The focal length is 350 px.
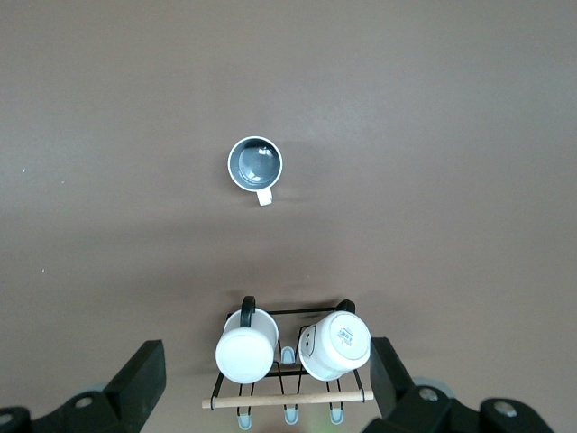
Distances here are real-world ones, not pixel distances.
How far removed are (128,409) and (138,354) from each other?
2.2 cm

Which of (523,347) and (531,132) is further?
(523,347)

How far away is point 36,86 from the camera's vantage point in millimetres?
592

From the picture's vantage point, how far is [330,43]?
0.582 metres

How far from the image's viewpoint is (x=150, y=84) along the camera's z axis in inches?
23.32

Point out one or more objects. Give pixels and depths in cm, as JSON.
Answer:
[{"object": "rack", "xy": [288, 361], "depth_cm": 59.6}, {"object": "cup", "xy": [254, 165], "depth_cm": 60.7}]

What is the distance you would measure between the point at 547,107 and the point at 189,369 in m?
0.816

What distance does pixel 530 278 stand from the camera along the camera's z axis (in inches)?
25.76

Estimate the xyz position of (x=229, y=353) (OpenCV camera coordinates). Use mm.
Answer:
(-88, 193, 497)

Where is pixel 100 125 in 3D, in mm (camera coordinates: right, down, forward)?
(-332, -161, 604)

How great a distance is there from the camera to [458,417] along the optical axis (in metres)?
0.100

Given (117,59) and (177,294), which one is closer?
(117,59)

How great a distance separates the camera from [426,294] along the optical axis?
25.96 inches

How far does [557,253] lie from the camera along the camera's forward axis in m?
0.646

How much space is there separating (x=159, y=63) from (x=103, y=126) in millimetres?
147

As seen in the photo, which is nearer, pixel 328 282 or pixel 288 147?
pixel 288 147

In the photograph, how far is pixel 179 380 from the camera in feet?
2.266

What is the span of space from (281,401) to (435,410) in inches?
18.90
